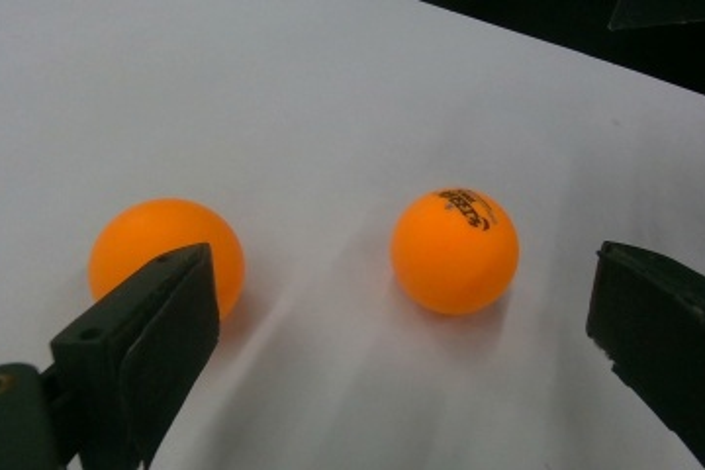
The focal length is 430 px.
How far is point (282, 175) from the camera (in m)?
0.18
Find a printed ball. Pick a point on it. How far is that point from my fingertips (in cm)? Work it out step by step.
Where the fingertips would meet: at (394, 263), depth ≈ 11.4 cm
Printed ball: at (453, 251), depth ≈ 11.9 cm
Ahead = object depth - fingertip depth = 11.9 - 11.4 = 0.5 cm
Right of the fingertips ≈ 1.7 cm
Down from the fingertips ≈ -0.3 cm
Straight-line distance = sqrt(ahead^2 + right^2 + down^2) = sqrt(0.5^2 + 1.7^2 + (-0.3)^2) = 1.8 cm
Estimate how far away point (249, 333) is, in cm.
13.1
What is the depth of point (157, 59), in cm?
22.8
